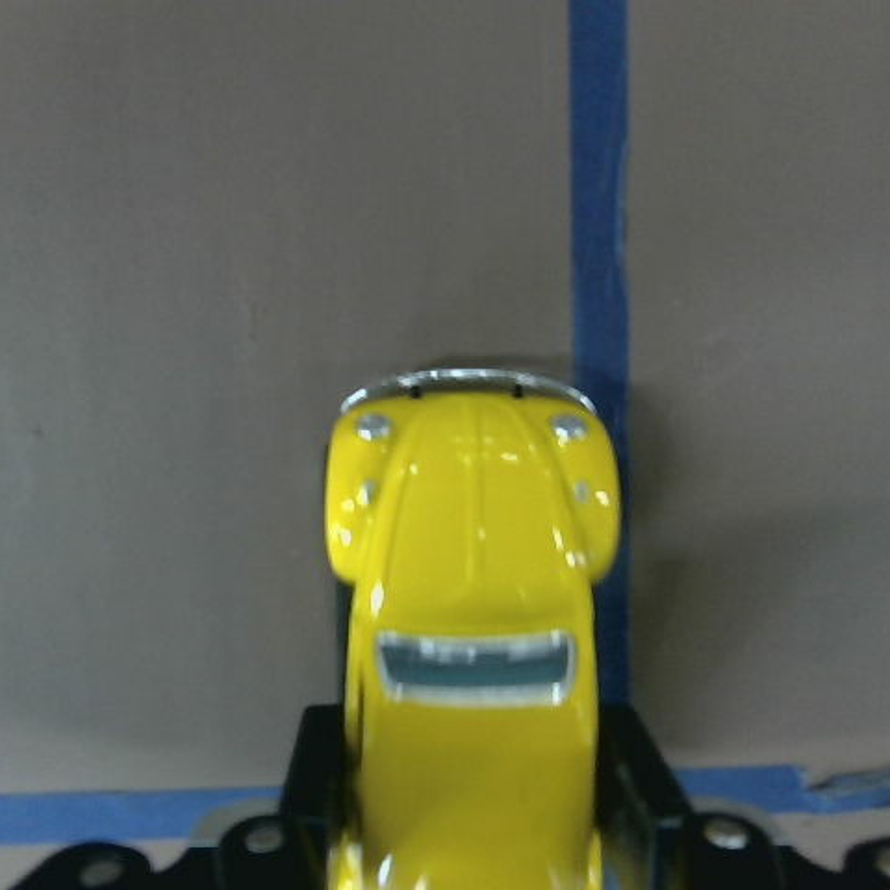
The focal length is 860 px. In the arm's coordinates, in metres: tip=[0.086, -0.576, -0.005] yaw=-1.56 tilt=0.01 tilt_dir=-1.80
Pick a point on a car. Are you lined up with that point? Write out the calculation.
Car: pixel (473, 477)
Spot straight below the gripper: (466, 746)
Offset right in the picture ~ 0.000 m
Offset up in the picture ~ 0.056 m
Picture right, in the arm's axes = (cos(yaw), sin(yaw)) = (cos(-1.56), sin(-1.56)) = (0.011, -1.000)
Picture up, in the arm's axes = (-sin(yaw), cos(yaw)) = (1.000, 0.011)
Move = offset right * picture right + offset up * picture up = 0.000 * (0.011, -1.000) + 0.056 * (1.000, 0.011) = (0.056, 0.001) m
Goal = tip + move = (0.086, -0.576) + (0.056, 0.001) = (0.142, -0.575) m
Length of the move = sqrt(0.056**2 + 0.001**2) = 0.056 m
Lined up (within 0.02 m)? 0.056 >= 0.02, so no
